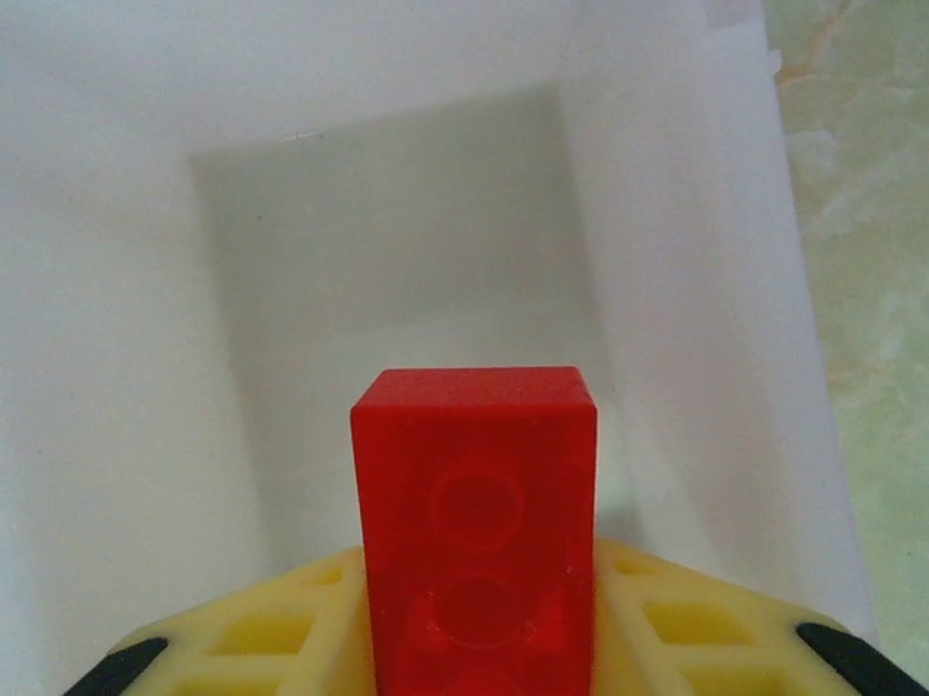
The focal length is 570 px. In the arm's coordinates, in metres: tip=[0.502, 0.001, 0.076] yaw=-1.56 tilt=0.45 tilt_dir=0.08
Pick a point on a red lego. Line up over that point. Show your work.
Red lego: at (475, 509)
Going straight down, the gripper lands at: (479, 570)
Offset right in the picture: about 0.000 m
Offset up in the picture: about 0.015 m
Picture right, in the arm's axes = (cos(yaw), sin(yaw)) = (cos(-1.56), sin(-1.56)) = (0.011, -1.000)
Picture up, in the arm's axes = (-sin(yaw), cos(yaw)) = (1.000, 0.011)
Move = offset right * picture right + offset up * picture up = 0.000 * (0.011, -1.000) + 0.015 * (1.000, 0.011) = (0.015, 0.000) m
Goal = tip + move = (0.502, 0.001) + (0.015, 0.000) = (0.517, 0.001) m
Distance to move = sqrt(0.015^2 + 0.000^2) = 0.015 m
Already lined up (within 0.02 m)? 0.015 < 0.02, so yes
